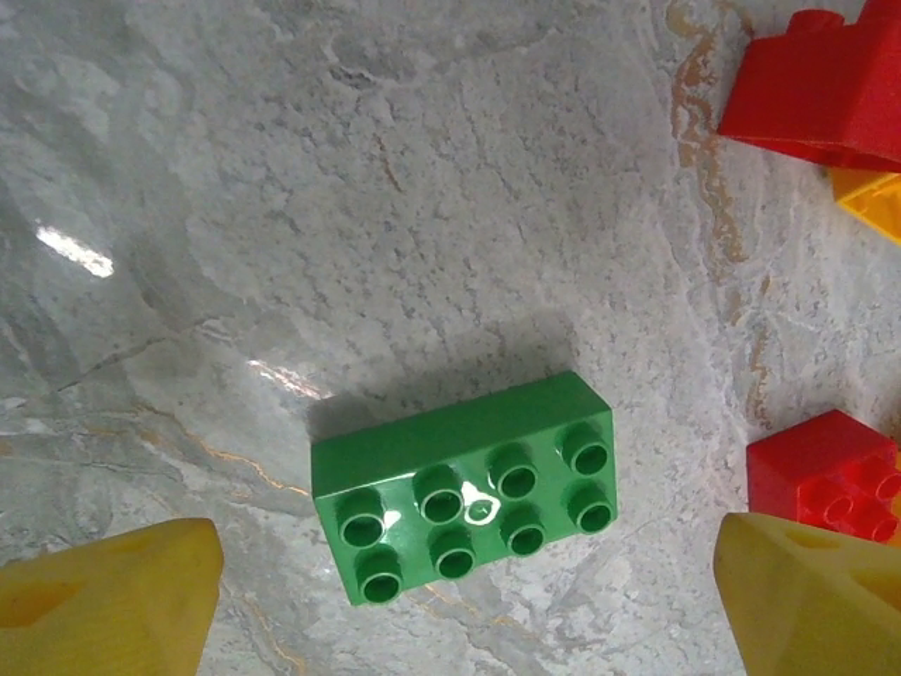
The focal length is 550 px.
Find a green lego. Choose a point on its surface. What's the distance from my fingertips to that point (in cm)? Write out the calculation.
Where the fingertips would meet: pixel (465, 546), depth: about 9.3 cm
Green lego: pixel (430, 496), depth: about 10.7 cm
Forward = object depth - fingertip depth = 10.7 - 9.3 = 1.4 cm
Right of the fingertips: about -0.7 cm
Down from the fingertips: about -0.4 cm
Distance = sqrt(forward^2 + right^2 + down^2) = sqrt(1.4^2 + (-0.7)^2 + (-0.4)^2) = 1.6 cm
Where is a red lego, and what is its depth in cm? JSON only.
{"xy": [824, 472], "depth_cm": 14.4}
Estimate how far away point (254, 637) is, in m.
0.139
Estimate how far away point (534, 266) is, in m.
0.120
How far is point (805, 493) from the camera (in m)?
0.144
